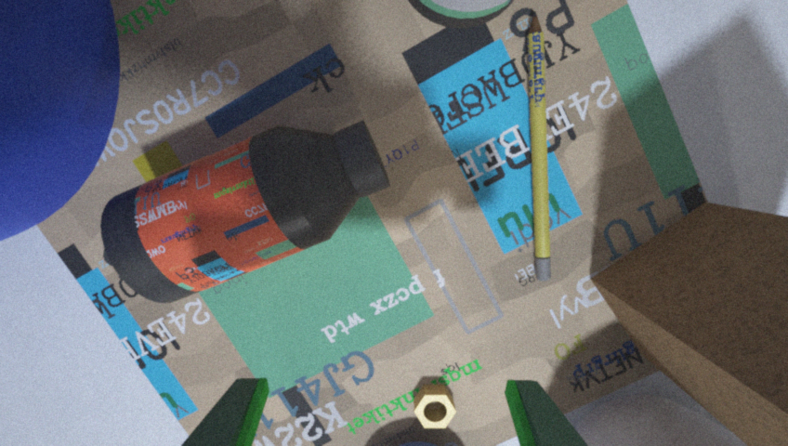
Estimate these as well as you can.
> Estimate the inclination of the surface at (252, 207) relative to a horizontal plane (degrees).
1 degree.
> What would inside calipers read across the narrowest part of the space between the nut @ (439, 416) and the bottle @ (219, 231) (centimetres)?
10.0 centimetres.
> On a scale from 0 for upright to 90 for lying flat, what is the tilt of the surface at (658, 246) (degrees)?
0 degrees.
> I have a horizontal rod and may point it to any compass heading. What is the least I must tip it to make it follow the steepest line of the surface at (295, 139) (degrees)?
57 degrees.
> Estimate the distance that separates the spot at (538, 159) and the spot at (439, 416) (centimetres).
14.4 centimetres.
